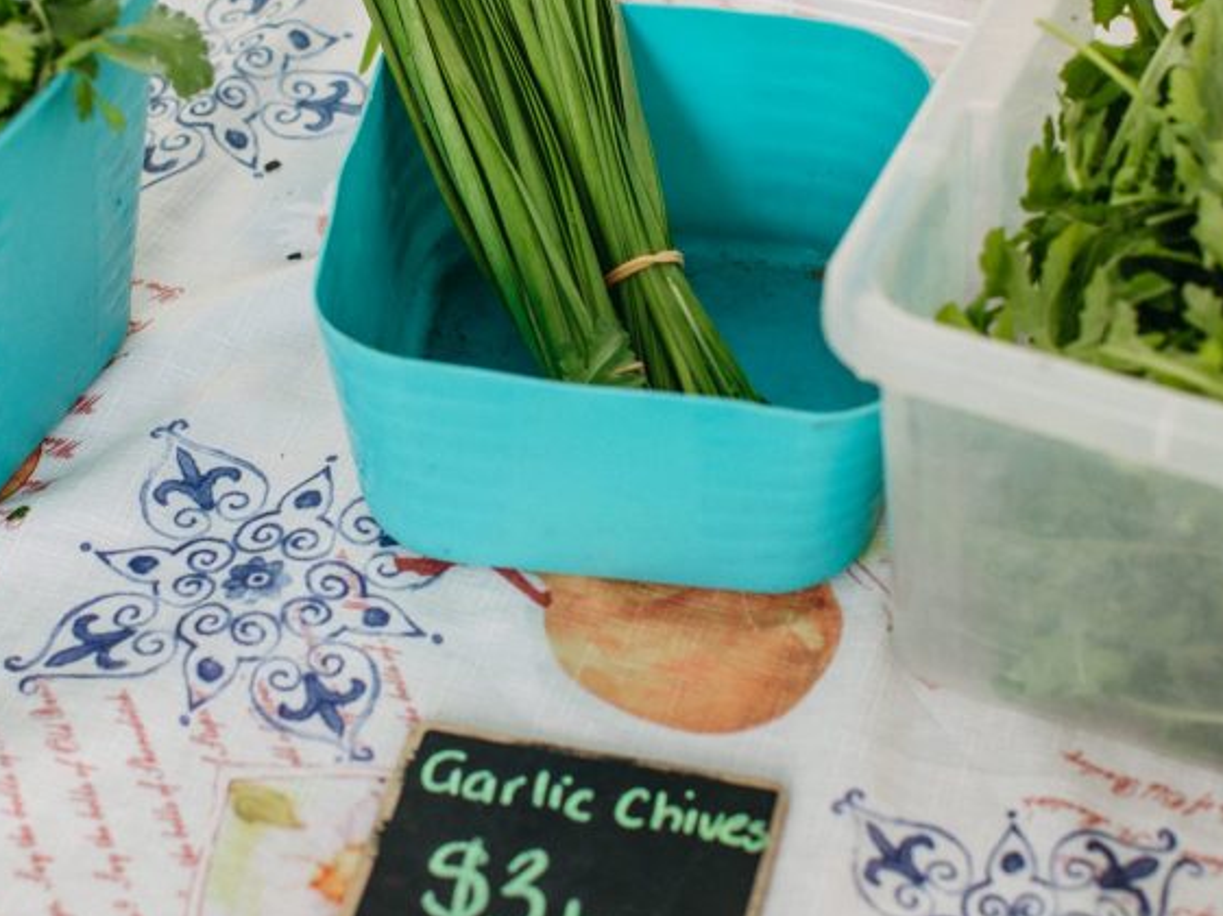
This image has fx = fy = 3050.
the leafy green vegetable located at column 504, row 42 depth (from camera): 88.9 centimeters
the chalkboard sign located at column 570, row 871 camera distance: 80.3 centimeters
point-to-point distance the chalkboard sign located at column 570, row 871–the small teal plastic tub located at column 615, row 446: 11.2 centimeters
3D dist the surface at column 214, row 587 to the leafy green vegetable located at column 504, row 42: 17.9 centimeters
depth reading for the small teal plastic tub located at column 615, row 446: 80.4 centimeters
the surface at column 945, row 609 distance from viewpoint: 81.7 centimeters
the surface at column 214, row 587 camera depth: 87.5 centimeters
range to the surface at column 73, row 784: 83.0 centimeters
